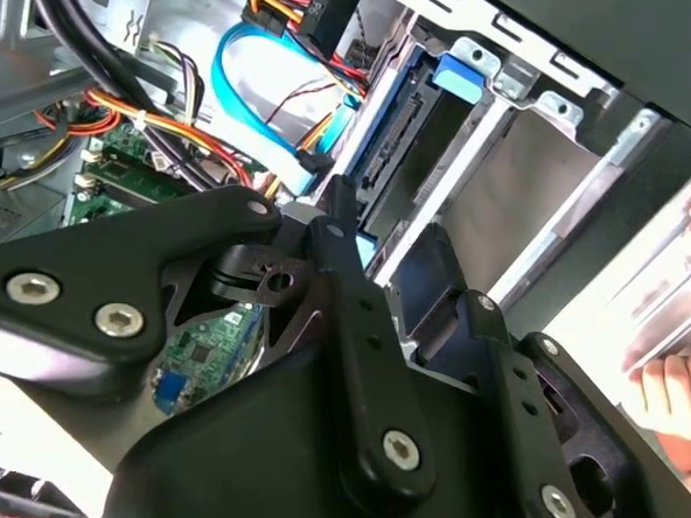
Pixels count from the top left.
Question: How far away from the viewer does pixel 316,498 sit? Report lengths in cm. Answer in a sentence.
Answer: Pixel 316,498 sits 6.1 centimeters from the camera.

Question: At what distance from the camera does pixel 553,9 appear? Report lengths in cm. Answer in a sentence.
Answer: From where the picture was taken, pixel 553,9 is about 12.8 centimeters away.

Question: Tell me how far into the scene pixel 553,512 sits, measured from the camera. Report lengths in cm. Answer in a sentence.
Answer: Pixel 553,512 sits 6.6 centimeters from the camera.

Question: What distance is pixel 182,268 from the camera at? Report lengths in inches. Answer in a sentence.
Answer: Measured from the camera, pixel 182,268 is 3.6 inches away.

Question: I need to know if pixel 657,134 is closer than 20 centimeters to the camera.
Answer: yes

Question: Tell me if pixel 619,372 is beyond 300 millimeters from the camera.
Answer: yes

